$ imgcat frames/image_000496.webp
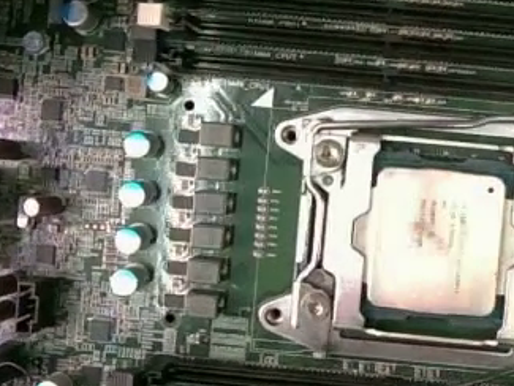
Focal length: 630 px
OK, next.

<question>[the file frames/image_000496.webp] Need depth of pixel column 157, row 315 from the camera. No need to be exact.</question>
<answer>20 centimetres.</answer>
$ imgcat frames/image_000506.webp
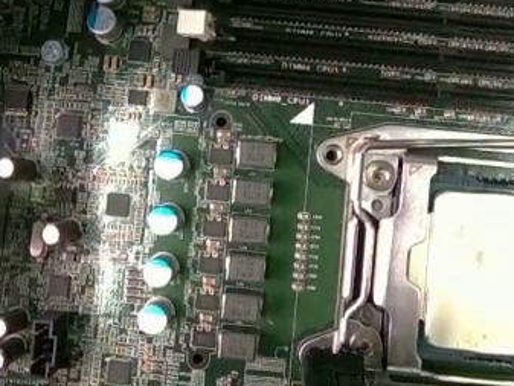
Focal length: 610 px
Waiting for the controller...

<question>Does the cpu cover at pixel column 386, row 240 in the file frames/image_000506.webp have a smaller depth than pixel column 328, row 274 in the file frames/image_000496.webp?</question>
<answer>Yes.</answer>
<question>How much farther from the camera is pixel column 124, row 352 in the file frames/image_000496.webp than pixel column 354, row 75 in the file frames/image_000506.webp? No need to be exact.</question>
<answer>4 centimetres.</answer>
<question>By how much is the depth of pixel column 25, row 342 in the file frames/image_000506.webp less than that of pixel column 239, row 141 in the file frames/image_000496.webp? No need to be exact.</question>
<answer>3 centimetres.</answer>
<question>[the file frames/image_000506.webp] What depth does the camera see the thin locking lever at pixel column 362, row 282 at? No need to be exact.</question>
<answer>17 centimetres.</answer>
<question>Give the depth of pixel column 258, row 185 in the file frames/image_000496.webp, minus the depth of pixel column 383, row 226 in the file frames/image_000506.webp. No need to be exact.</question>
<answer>3 centimetres.</answer>
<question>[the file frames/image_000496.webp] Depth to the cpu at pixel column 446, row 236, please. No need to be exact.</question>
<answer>18 centimetres.</answer>
